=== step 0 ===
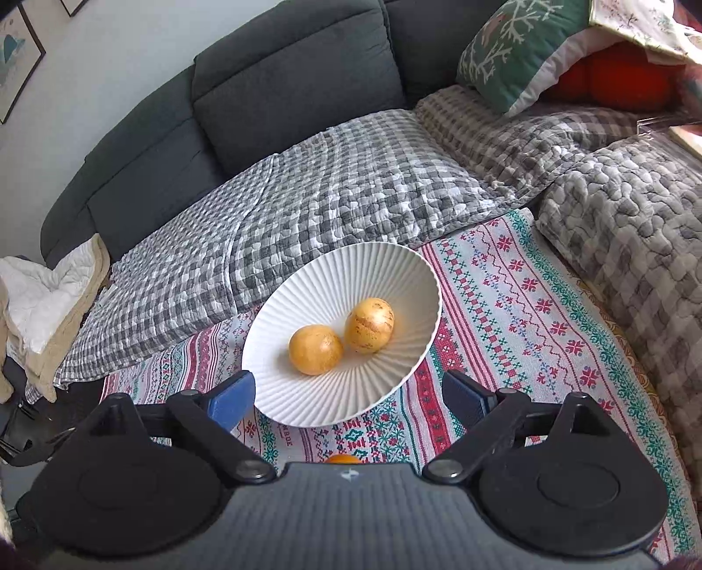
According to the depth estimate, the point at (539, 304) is 0.259 m from the camera.
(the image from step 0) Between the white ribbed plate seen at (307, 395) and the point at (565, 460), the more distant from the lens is the white ribbed plate seen at (307, 395).
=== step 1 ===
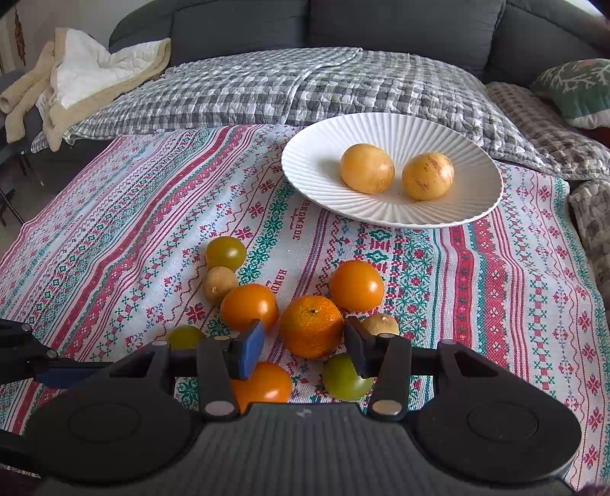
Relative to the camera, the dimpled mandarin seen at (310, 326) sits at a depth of 0.154 m.
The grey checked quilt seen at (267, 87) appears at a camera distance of 0.376 m.
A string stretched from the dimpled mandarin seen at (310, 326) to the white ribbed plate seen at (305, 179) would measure 0.137 m.
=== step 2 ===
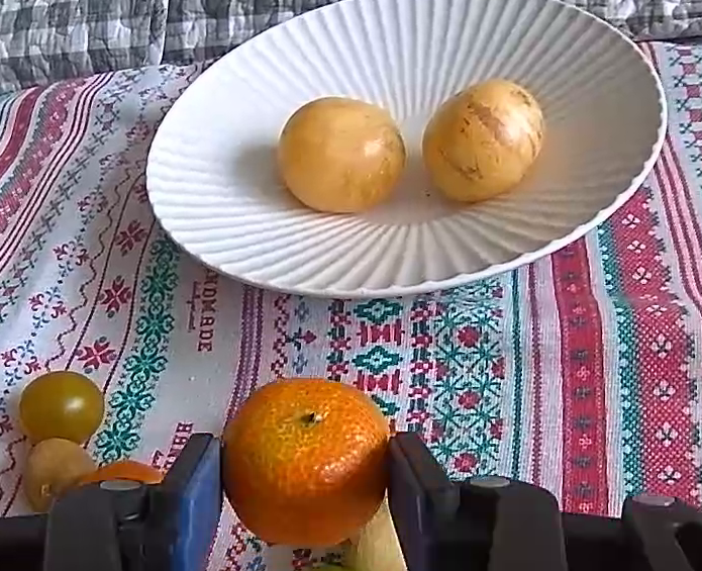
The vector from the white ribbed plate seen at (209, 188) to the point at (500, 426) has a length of 0.153 m.
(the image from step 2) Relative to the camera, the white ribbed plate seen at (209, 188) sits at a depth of 0.305 m.
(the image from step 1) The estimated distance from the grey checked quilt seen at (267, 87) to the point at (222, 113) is 0.081 m.
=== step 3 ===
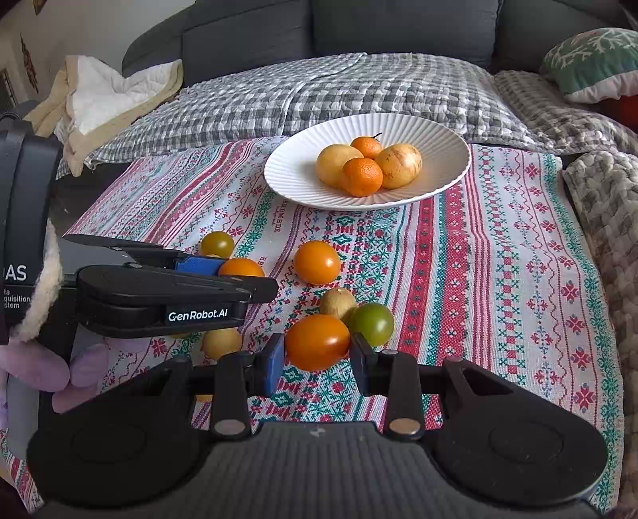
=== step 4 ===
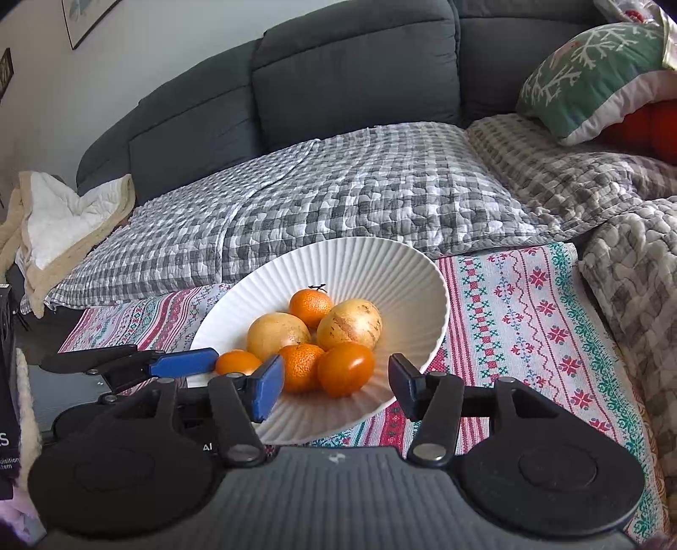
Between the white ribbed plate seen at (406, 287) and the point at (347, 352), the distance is 0.085 m.
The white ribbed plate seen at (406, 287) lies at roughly 0.244 m from the camera.
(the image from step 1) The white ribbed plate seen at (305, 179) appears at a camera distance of 0.240 m.
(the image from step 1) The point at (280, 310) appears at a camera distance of 0.193 m.
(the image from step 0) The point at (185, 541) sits 0.033 m from the camera.
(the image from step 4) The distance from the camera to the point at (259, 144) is 0.850 m.
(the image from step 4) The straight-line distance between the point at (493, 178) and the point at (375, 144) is 0.295 m.
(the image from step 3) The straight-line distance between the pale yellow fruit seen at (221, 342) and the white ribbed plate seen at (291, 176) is 0.189 m.
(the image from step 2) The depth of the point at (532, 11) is 0.339 m.
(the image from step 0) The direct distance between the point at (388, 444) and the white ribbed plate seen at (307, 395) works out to 0.088 m.
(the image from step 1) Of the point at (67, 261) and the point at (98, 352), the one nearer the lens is the point at (98, 352).
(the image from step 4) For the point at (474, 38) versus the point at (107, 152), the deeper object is the point at (107, 152).
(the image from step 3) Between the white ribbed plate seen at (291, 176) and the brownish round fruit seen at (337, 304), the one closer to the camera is the brownish round fruit.
